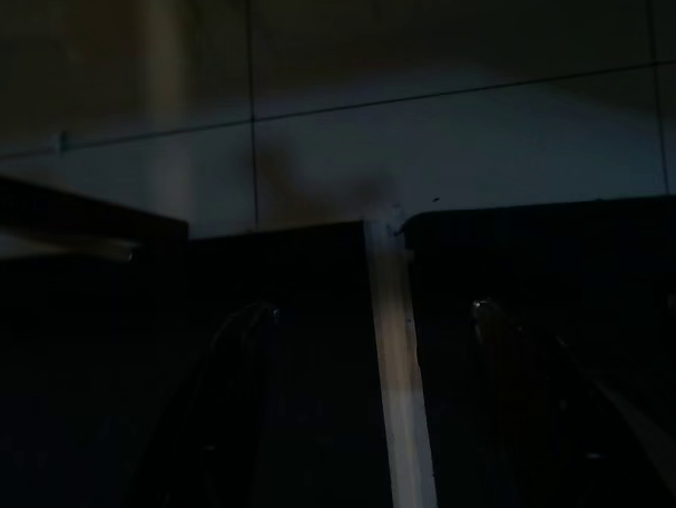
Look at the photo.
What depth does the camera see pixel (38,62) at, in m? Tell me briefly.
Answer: Pixel (38,62) is at a depth of 0.861 metres.
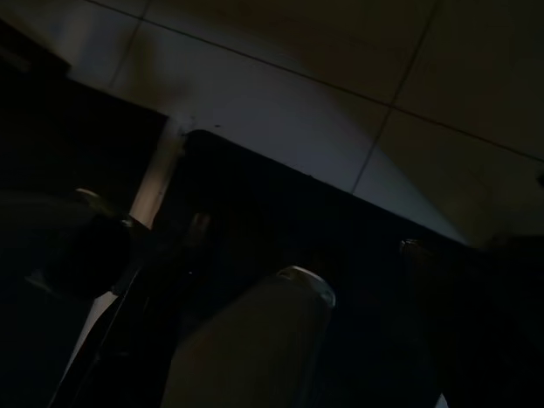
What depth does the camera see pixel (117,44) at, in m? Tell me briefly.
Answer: Pixel (117,44) is at a depth of 0.827 metres.
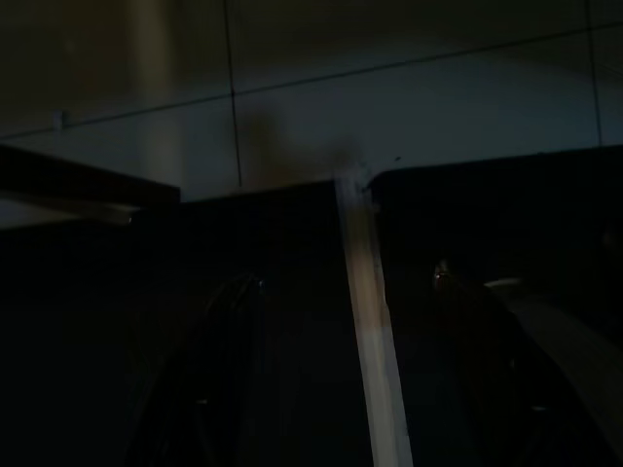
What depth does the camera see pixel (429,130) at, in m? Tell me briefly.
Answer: Pixel (429,130) is at a depth of 0.659 metres.
